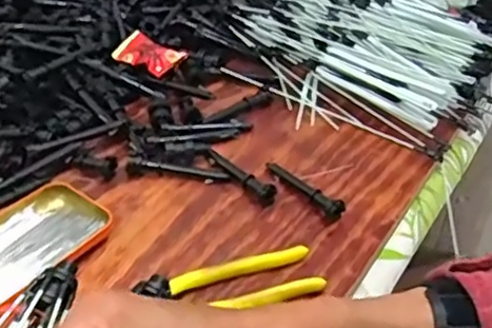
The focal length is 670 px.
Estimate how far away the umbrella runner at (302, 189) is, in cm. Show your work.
Opposite edges: (269, 162), (339, 218)
Real size ≈ 8.4 cm
Apparent size = sqrt((339 - 269)^2 + (218 - 162)^2) = 90 px
Depth = focal length * real size / apparent size = 670 * 8.4 / 90 = 62.5 cm
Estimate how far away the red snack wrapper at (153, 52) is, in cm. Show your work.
Opposite edges: (111, 57), (187, 53)
Real size ≈ 8.4 cm
Apparent size = sqrt((187 - 111)^2 + (57 - 53)^2) = 76 px
Depth = focal length * real size / apparent size = 670 * 8.4 / 76 = 74.1 cm
